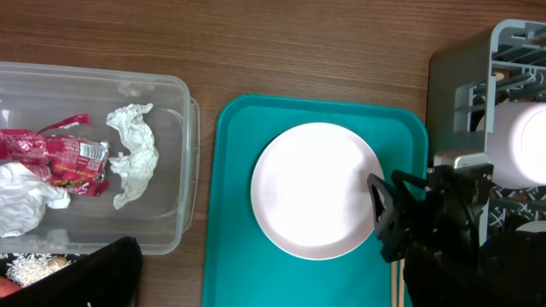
| lens-to-spot at pixel (287, 188) distance (cm) | 39.0 |
| estimated 3D distance, the spot at pixel (173, 267) to the spot at pixel (225, 216) (cm) | 10.0 |
| distance camera to the spot at pixel (120, 196) (cm) | 35.3 |
| the spot at pixel (519, 58) camera distance (cm) | 39.3 |
| the spot at pixel (194, 190) distance from the spot at pixel (120, 196) (cm) | 9.1 |
| the spot at pixel (194, 190) distance to camera (cm) | 38.5 |
| depth at the spot at pixel (225, 216) (cm) | 38.8 |
